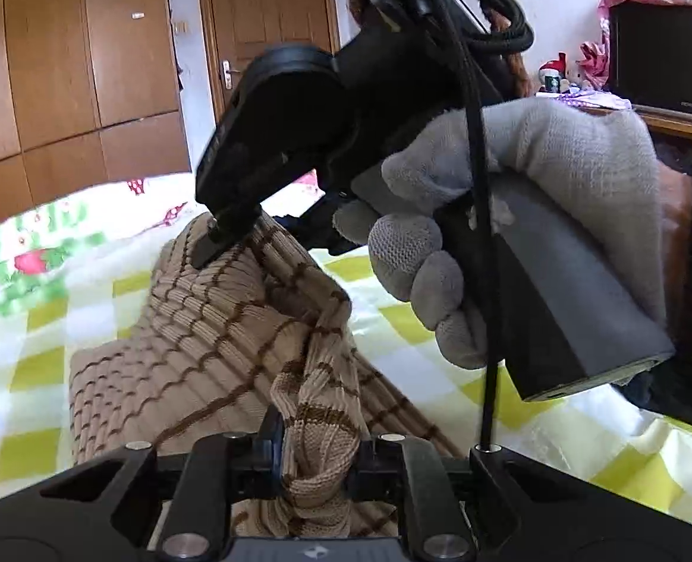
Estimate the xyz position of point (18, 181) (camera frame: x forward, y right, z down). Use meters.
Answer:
(1.663, -1.556, -0.512)

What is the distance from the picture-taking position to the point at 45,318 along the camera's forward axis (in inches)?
15.88

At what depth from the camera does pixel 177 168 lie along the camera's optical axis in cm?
210.0

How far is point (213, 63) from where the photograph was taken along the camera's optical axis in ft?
7.93

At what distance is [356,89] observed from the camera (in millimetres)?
132

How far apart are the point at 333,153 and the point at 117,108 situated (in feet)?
6.97

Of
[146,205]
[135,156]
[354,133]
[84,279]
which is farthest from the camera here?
[135,156]

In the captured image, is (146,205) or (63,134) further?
(63,134)

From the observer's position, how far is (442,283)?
0.12 metres

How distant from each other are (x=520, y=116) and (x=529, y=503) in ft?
0.30

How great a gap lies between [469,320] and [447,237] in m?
0.03

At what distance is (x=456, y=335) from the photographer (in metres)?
0.13

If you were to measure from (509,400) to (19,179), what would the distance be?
224.6cm

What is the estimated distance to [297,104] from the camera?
136mm

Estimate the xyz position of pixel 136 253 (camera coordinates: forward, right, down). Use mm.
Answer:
(496, -254, -36)

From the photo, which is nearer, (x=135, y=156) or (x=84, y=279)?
(x=84, y=279)

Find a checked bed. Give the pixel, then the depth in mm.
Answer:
[14,374], 319 mm

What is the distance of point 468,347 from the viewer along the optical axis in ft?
0.41
